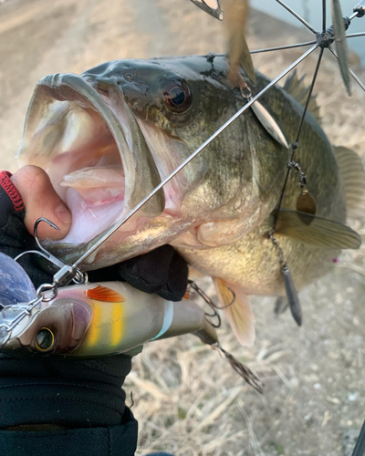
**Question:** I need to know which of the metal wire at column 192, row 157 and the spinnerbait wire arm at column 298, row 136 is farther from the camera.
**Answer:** The spinnerbait wire arm, by depth.

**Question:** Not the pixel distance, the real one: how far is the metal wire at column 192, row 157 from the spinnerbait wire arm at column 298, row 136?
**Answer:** About 105 millimeters, straight-line.

